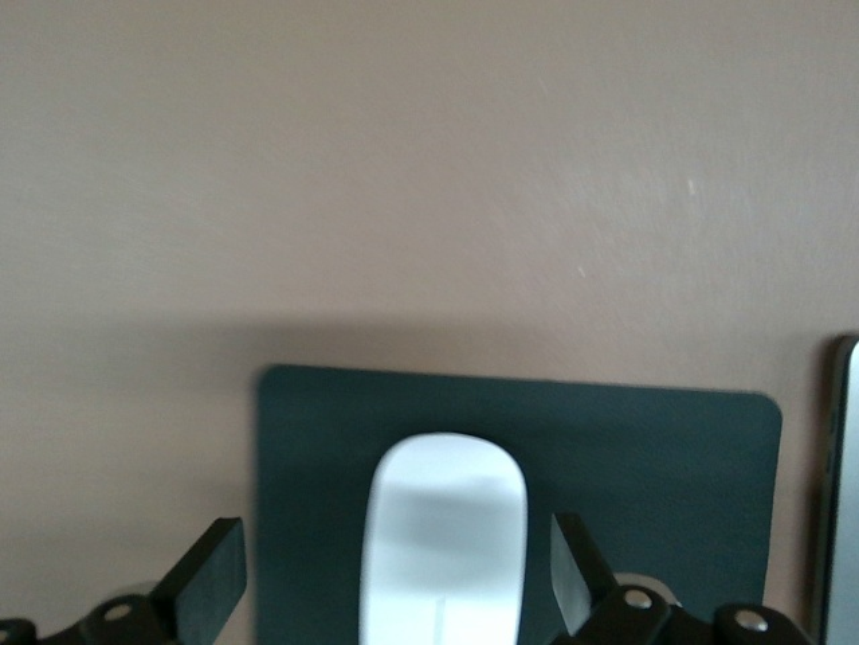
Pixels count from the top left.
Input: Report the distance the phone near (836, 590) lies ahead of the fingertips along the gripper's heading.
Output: 1.0 inches
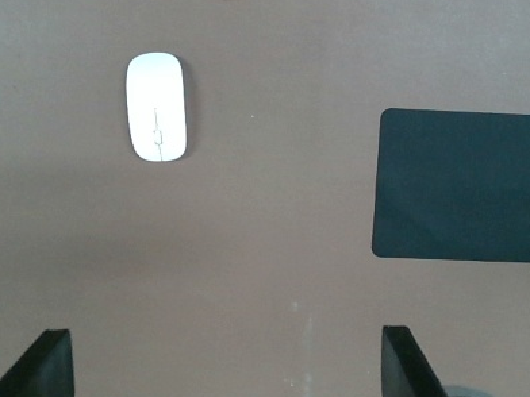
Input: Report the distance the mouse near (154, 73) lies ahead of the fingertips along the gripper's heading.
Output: 15.2 inches
